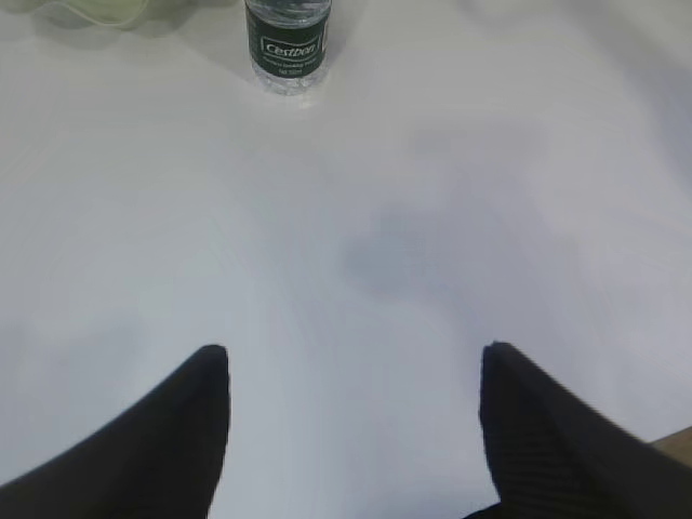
What's farther from the viewpoint: the spot at pixel (509,115) or the spot at pixel (71,253)? Answer: the spot at pixel (509,115)
At what distance from the camera does the spot at pixel (216,431) appear? Answer: approximately 0.109 meters
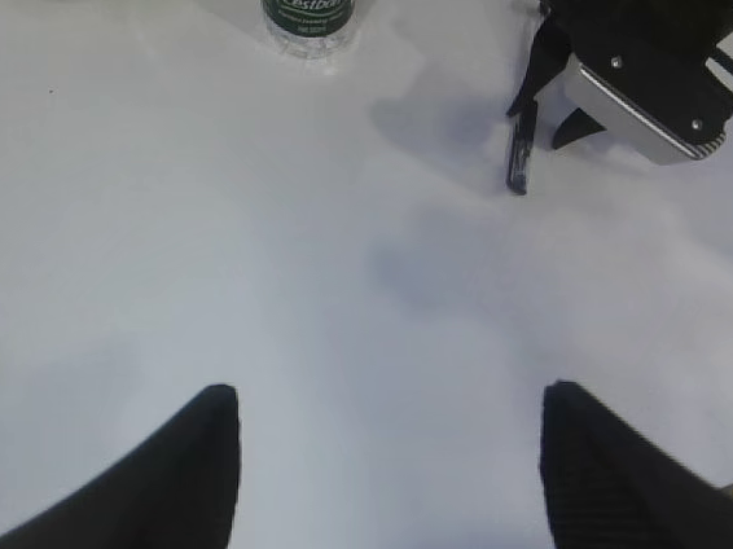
What's farther from the viewpoint: the spot at pixel (5,294) or the spot at pixel (588,431)? Answer: the spot at pixel (5,294)
At what distance from the camera does the spot at pixel (290,211) appear? Answer: approximately 0.388 meters
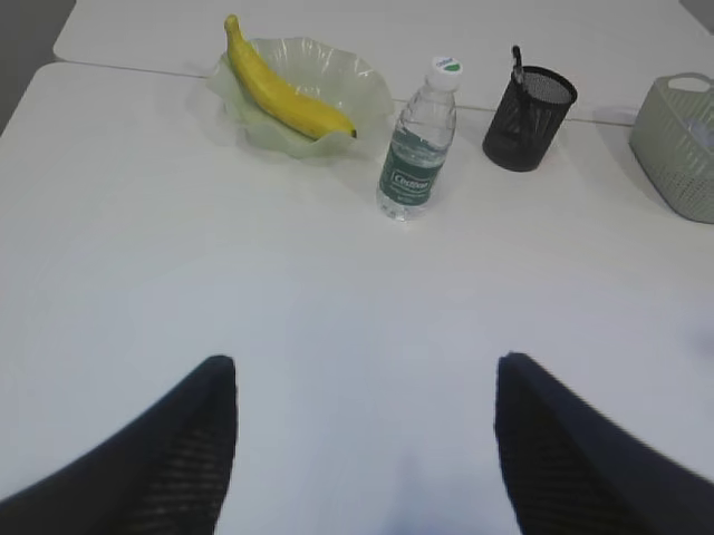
What's farther from the viewpoint: the spot at pixel (35,464) or the spot at pixel (232,35)? Answer: the spot at pixel (232,35)
At what distance from the camera does the spot at pixel (407,509) appear? Answer: approximately 0.398 meters
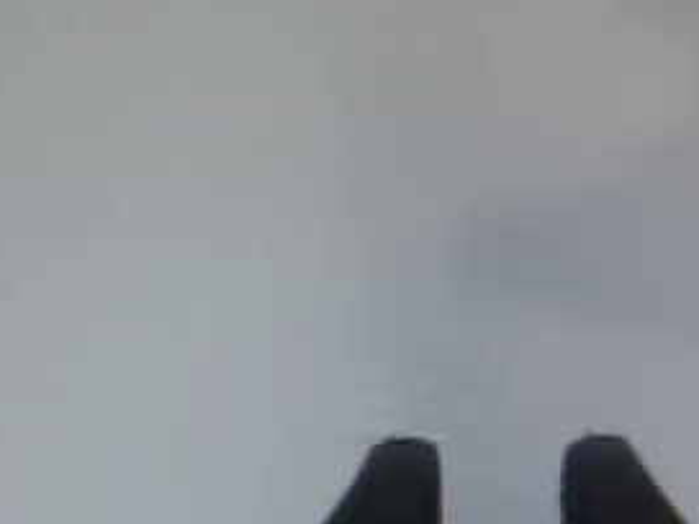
At what distance from the camera does the spot at pixel (224,204) appear? Answer: approximately 0.405 meters
